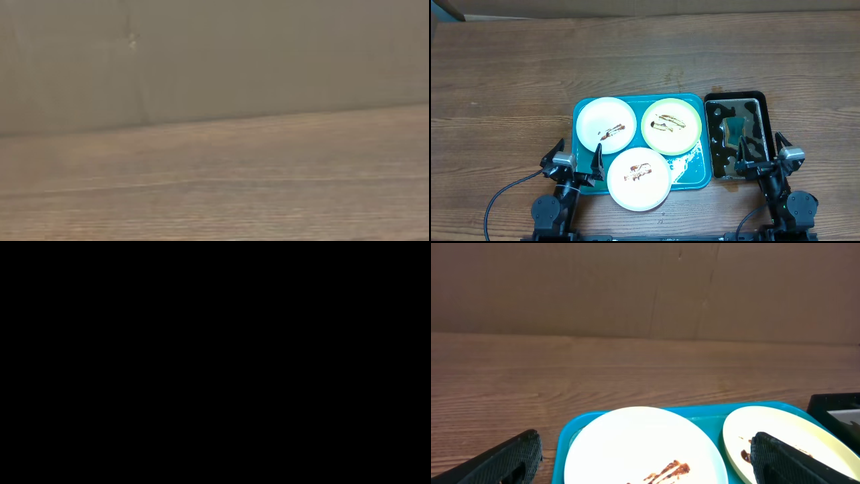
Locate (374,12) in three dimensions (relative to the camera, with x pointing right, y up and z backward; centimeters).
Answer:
(18.0, 12.2, -56.4)

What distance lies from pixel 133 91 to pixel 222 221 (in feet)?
0.862

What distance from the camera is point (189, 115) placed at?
64.3cm

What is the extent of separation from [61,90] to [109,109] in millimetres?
69

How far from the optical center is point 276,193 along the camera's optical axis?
468 millimetres

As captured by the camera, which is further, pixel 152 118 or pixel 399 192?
pixel 152 118

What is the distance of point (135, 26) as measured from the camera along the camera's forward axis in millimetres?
597

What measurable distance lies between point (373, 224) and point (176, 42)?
32.0 centimetres

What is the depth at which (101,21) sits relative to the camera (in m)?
0.597

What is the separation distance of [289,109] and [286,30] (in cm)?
10.2

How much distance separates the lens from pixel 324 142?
55.3 centimetres

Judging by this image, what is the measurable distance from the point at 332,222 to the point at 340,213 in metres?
0.016

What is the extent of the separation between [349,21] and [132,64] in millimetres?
268

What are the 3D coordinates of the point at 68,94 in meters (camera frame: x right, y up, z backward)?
(-0.199, 0.035, -0.645)

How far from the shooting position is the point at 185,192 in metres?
0.490

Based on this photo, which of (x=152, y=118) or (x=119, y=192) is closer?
(x=119, y=192)

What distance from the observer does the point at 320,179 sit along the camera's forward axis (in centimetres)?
48.1

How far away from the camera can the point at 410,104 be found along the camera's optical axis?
0.607 metres

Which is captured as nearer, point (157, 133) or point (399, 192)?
point (399, 192)

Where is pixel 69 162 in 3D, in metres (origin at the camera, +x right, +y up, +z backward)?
(-0.179, -0.052, -0.584)

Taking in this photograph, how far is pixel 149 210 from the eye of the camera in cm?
46.6
